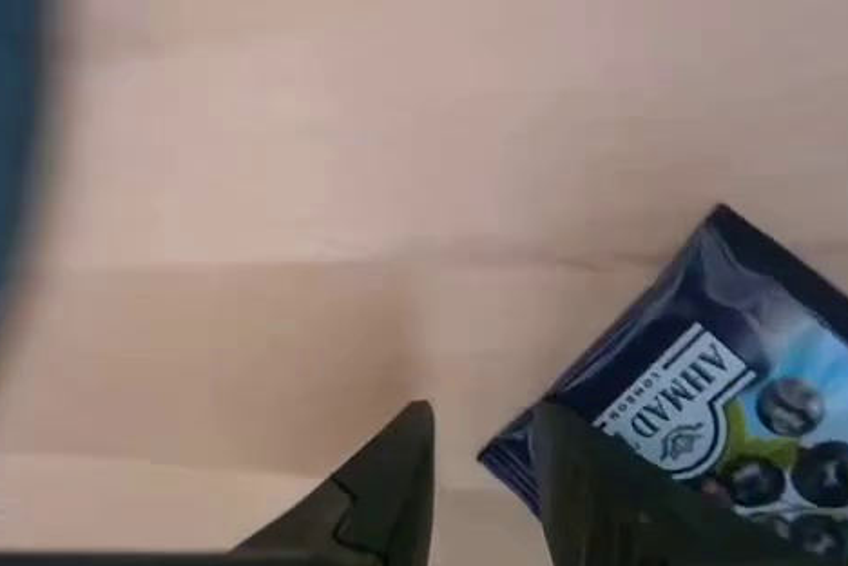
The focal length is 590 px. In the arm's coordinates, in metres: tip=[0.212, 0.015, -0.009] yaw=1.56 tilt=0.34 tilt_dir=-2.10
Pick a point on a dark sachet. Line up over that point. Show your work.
Dark sachet: pixel (749, 380)
Spot straight below the gripper: (498, 421)
Gap right in the image ≈ 0.041 m
Gap up in the image ≈ 0.013 m
Image right, in the arm's axes = (cos(yaw), sin(yaw)) = (cos(1.56), sin(1.56)) = (0.011, 1.000)
Image up, in the arm's axes = (-sin(yaw), cos(yaw)) = (-1.000, 0.011)
Move = gap right × image right + gap up × image up = 0.041 × (0.011, 1.000) + 0.013 × (-1.000, 0.011) = (-0.013, 0.041) m
New position = tip + move = (0.212, 0.015) + (-0.013, 0.041) = (0.199, 0.056) m
Length of the move = √((-0.013)² + 0.041²) = 0.043 m
Lined up to begin with (within 0.02 m)? 0.043 ≥ 0.02, so no
